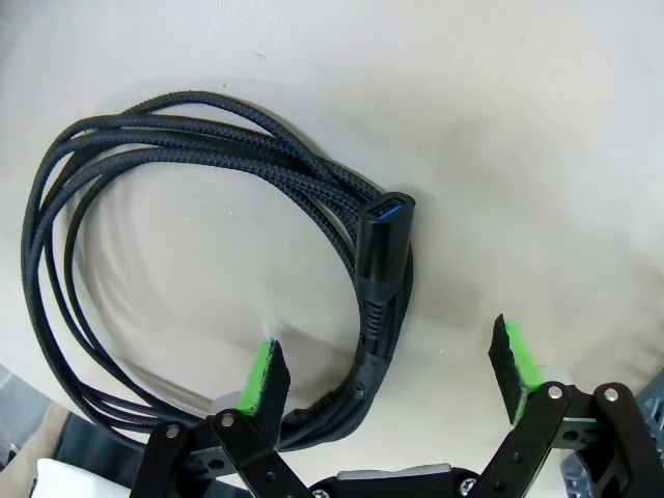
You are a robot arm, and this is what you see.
The distance from the camera to the surface at column 335, row 80 is 10.9 centimetres.
Looking at the surface at column 396, row 450 and the surface at column 573, row 84, the one further back is the surface at column 396, row 450.
The surface at column 187, row 203 is at a depth of 13.0 centimetres.
The surface at column 137, row 212 has a depth from the camera of 13.3 centimetres.
